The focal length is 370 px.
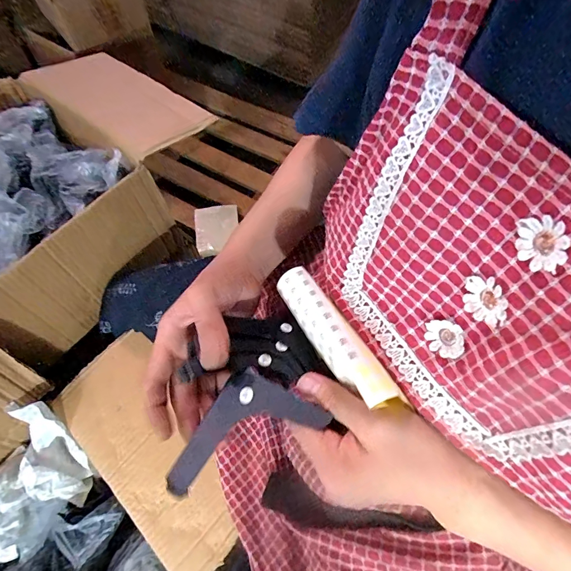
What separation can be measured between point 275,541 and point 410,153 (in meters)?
0.380

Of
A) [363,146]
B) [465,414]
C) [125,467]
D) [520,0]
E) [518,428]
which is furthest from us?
[125,467]

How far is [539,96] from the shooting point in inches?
7.45

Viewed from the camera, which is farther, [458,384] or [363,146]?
[363,146]

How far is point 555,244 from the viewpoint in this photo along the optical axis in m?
0.165

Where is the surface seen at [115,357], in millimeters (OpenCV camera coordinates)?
(-257, 109, 555)

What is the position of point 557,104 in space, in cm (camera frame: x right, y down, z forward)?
(14.0, -9.3, 18.9)

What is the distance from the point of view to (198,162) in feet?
4.066

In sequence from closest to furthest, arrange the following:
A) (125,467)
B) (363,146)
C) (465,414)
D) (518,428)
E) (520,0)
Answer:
1. (520,0)
2. (518,428)
3. (465,414)
4. (363,146)
5. (125,467)

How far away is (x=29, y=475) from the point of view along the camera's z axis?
52.2 cm

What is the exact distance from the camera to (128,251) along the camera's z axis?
655 millimetres

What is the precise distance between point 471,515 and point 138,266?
57.8cm

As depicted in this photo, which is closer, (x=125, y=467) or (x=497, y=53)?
(x=497, y=53)

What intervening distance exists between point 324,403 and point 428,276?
0.368ft

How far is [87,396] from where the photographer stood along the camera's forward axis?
538 mm

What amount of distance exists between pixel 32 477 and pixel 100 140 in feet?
2.287

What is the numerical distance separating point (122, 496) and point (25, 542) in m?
0.166

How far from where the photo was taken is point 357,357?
23.3 centimetres

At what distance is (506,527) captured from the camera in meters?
0.225

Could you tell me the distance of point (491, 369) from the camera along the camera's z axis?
197 millimetres

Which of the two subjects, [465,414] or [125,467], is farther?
[125,467]

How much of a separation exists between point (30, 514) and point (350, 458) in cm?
58.8

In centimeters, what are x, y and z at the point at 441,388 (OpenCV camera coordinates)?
(9.7, 6.4, 22.9)
